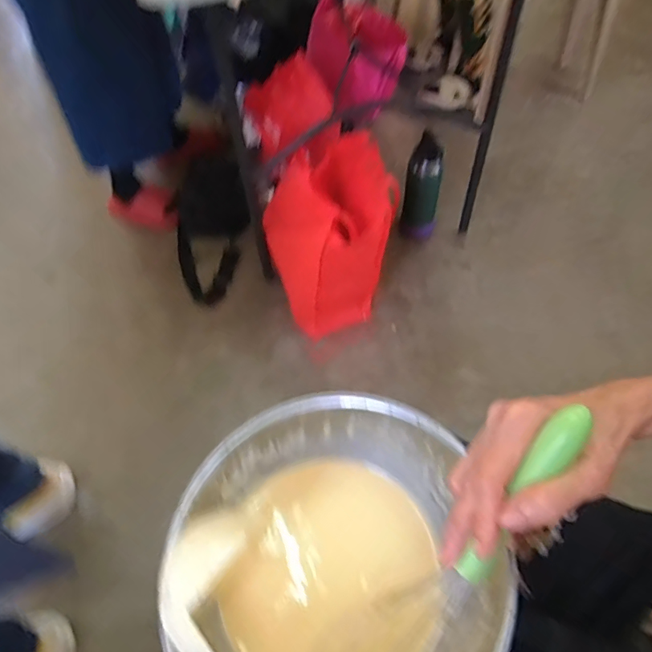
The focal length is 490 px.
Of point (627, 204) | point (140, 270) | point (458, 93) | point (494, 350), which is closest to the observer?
point (494, 350)

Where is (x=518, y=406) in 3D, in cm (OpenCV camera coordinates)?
(11.0, 4.6, 27.9)

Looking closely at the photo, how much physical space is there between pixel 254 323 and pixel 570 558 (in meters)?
0.96

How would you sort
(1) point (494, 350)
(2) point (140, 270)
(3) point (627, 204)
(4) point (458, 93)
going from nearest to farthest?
(1) point (494, 350), (2) point (140, 270), (3) point (627, 204), (4) point (458, 93)

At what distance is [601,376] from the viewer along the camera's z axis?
3.757 feet

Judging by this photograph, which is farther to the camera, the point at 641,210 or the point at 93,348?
the point at 641,210

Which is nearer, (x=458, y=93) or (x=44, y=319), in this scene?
(x=44, y=319)

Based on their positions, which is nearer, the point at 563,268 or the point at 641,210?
the point at 563,268

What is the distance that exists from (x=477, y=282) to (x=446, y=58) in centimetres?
125.3

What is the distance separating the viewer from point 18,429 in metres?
1.08

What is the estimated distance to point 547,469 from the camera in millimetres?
266

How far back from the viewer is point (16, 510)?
87.6 centimetres

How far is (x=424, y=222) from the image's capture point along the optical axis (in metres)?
1.36

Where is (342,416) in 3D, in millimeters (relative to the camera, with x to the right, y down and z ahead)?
(15, 82, 443)

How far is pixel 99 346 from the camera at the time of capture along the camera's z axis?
1.23 m

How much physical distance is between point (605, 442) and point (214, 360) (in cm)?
104.8

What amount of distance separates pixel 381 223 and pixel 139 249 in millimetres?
758

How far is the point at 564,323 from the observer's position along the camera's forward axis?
1.21m

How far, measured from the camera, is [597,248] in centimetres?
131.9

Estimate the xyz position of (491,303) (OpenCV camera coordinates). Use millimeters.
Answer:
(427, -59, 1266)

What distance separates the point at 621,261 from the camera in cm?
127.2

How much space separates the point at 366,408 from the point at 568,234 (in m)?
1.34

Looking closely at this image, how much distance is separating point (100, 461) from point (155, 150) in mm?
1026
